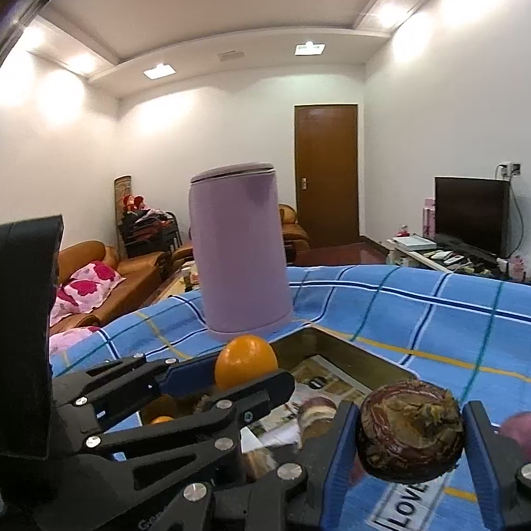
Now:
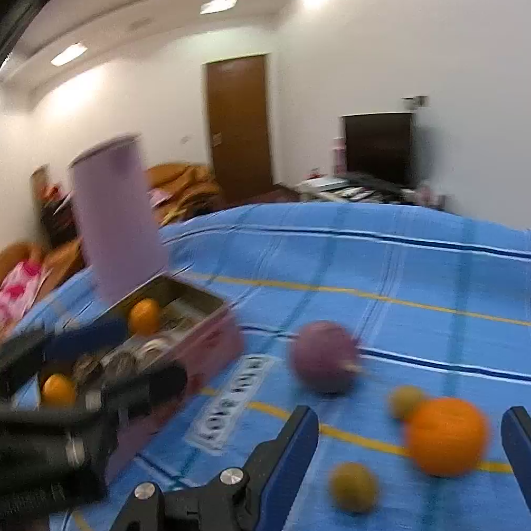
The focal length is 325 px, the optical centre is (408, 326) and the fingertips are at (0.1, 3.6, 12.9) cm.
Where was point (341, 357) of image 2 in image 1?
out of view
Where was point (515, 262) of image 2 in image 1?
out of view
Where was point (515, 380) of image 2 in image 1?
out of view
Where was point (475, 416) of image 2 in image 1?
out of view
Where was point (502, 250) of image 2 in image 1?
out of view
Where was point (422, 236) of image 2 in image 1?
out of view
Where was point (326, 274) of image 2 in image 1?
[484, 353]
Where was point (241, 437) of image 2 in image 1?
[439, 524]
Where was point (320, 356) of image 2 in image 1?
out of view
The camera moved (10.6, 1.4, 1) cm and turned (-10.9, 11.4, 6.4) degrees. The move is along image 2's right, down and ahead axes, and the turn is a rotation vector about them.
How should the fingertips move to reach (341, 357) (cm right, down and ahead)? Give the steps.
In image 1: out of view, so can't triangulate
Estimated depth ≈ 20.5 cm
Right of the camera = (x − centre x) × depth ÷ focal length = (341 − 408) × 20.5 ÷ 325 = -4.2 cm
Down from the camera = (y − centre y) × depth ÷ focal length = (357 − 326) × 20.5 ÷ 325 = 2.0 cm
From the fingertips = (right, down, depth) − fingertips = (-4.2, 2.0, 20.5) − (0.1, 3.6, 12.9) = (-4.3, -1.6, 7.6) cm
Would the fingertips close on that exact spot? no
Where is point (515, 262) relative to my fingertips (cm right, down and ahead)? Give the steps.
In image 1: out of view, so can't triangulate
Estimated depth ≈ 32.3 cm
Right of the camera ≈ 11.3 cm
Down from the camera ≈ -6.7 cm
From the fingertips = (right, down, depth) − fingertips = (11.3, -6.7, 32.3) − (0.1, 3.6, 12.9) = (11.2, -10.3, 19.4) cm
Would the fingertips close on that exact spot? no
